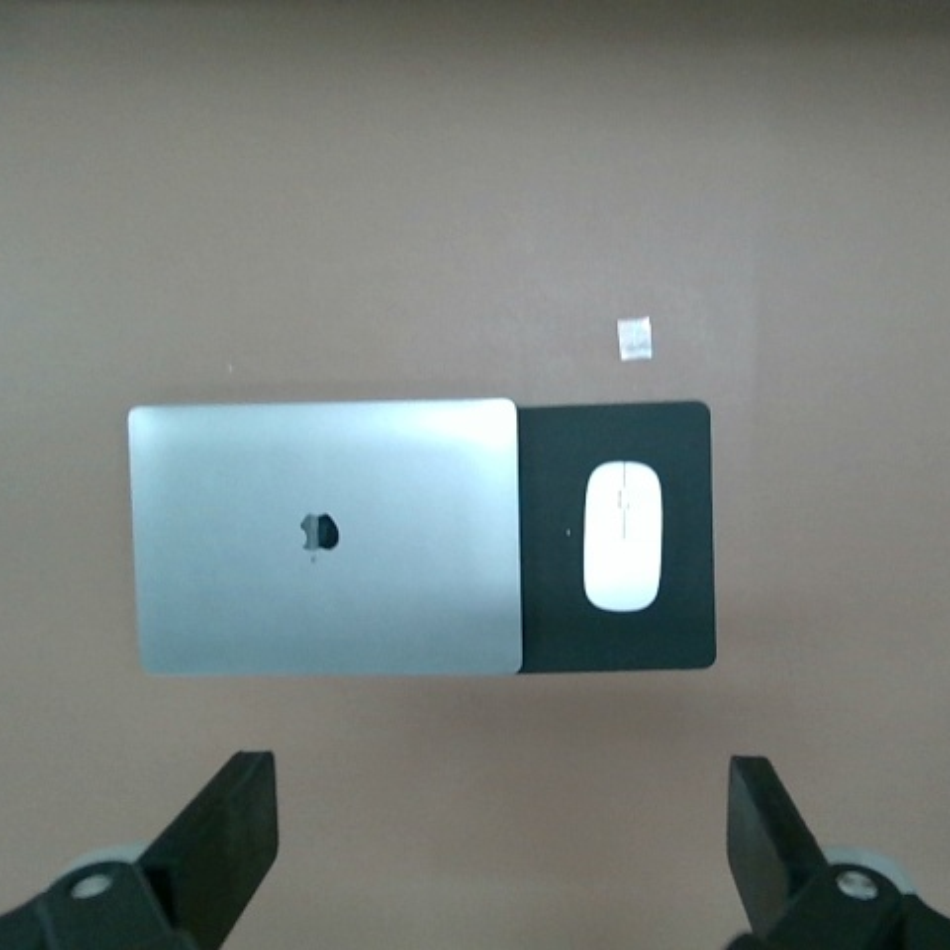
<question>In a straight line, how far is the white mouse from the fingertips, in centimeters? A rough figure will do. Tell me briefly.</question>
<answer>approx 43 cm</answer>
